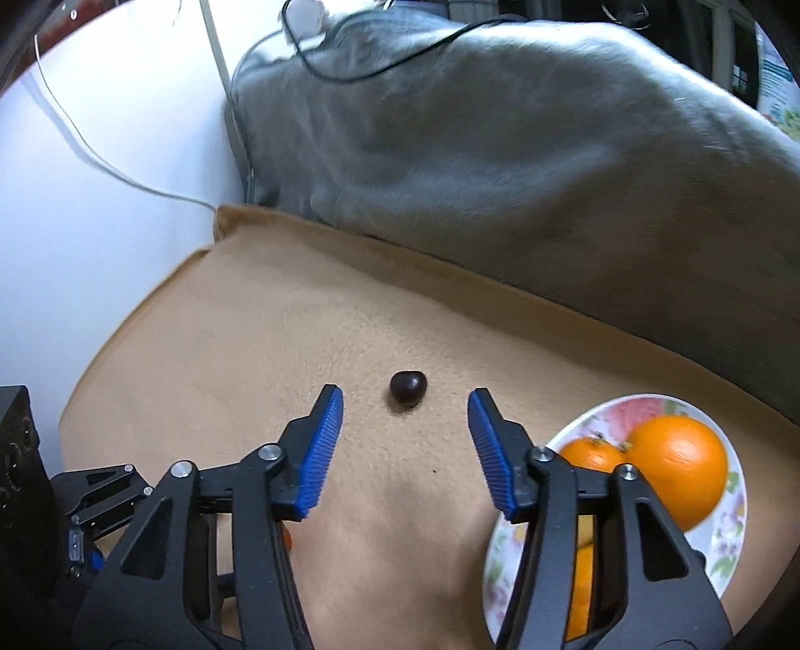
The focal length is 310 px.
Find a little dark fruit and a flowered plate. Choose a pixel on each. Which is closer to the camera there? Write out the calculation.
Little dark fruit: at (409, 384), depth ≈ 18.2 cm
Flowered plate: at (501, 569), depth ≈ 9.9 cm
Comparison: 9.9 < 18.2
Answer: flowered plate
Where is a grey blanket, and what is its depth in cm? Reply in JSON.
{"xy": [565, 163], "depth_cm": 12.7}
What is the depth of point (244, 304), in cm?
27.0
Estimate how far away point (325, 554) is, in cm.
13.3
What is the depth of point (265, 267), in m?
0.30
